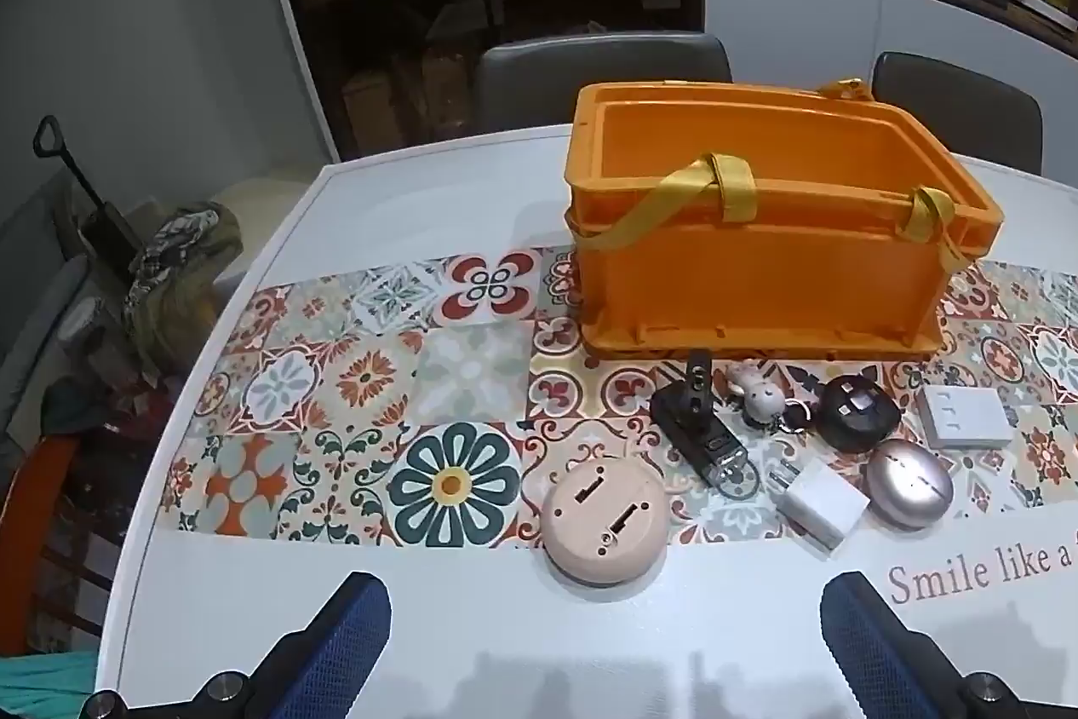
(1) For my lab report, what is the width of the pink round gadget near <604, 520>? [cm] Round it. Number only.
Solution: 7
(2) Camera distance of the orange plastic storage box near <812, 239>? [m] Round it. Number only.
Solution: 0.29
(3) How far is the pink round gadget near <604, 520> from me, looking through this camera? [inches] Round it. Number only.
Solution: 11
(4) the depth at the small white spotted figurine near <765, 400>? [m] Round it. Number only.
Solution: 0.32
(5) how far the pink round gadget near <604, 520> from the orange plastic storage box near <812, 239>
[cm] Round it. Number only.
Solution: 21
